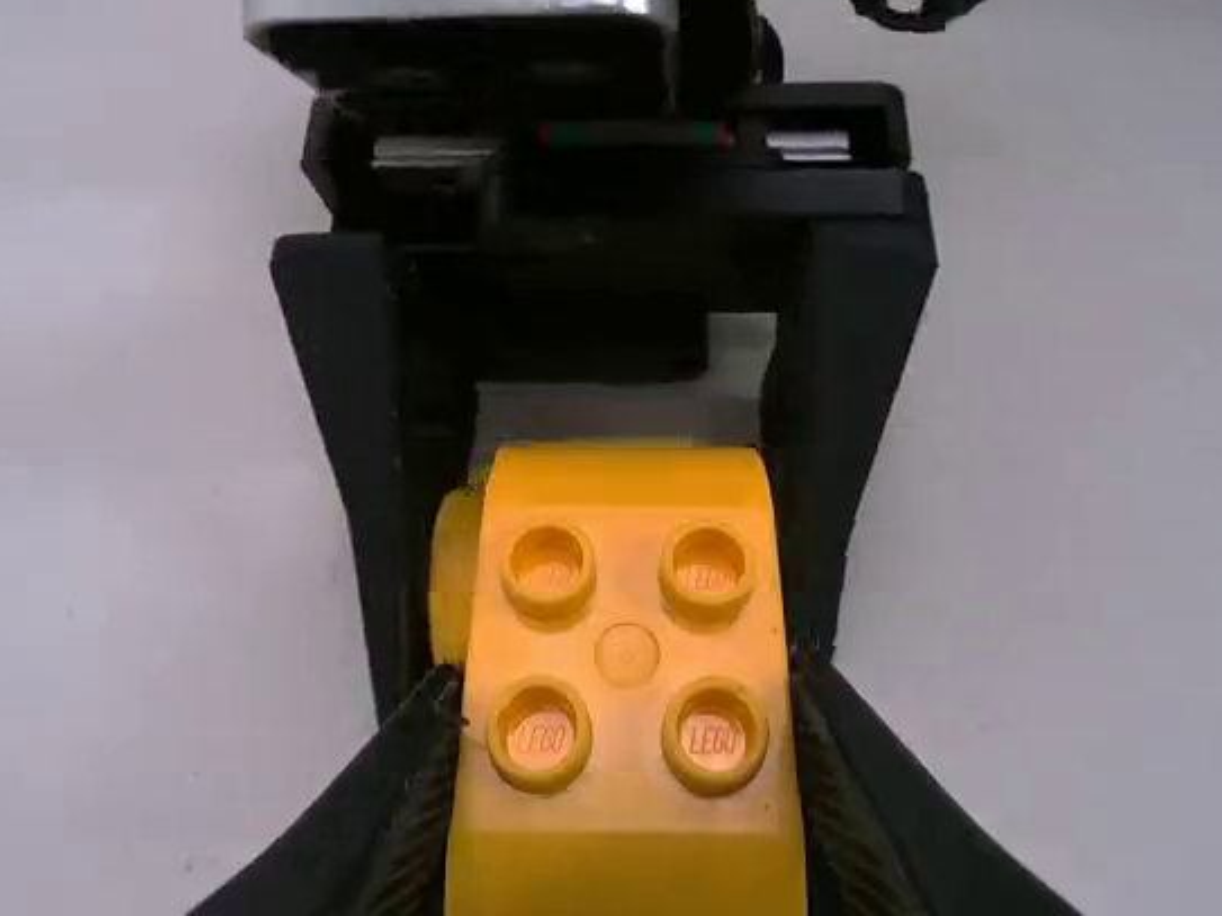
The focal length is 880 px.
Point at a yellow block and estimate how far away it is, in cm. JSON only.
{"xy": [626, 764], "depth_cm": 8.1}
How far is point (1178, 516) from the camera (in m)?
0.178
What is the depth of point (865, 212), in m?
0.132
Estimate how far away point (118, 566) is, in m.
0.180
